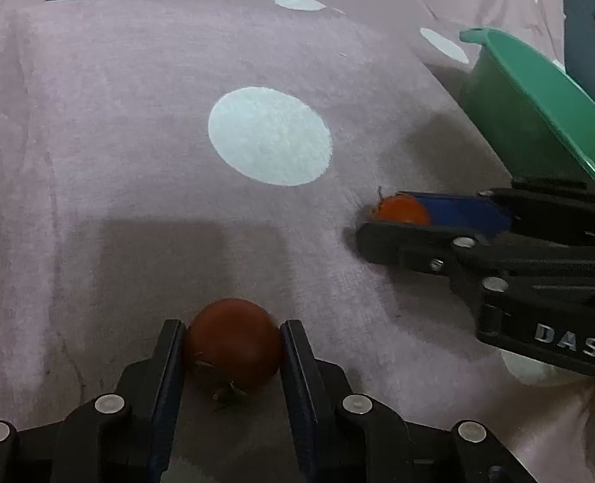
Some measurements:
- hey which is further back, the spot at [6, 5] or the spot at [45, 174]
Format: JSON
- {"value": "spot at [6, 5]"}
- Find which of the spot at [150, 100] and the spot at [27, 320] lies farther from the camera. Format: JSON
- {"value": "spot at [150, 100]"}
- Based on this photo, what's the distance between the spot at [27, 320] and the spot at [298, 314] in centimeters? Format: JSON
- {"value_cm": 9.9}
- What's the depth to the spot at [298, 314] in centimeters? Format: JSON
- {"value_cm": 14.7}
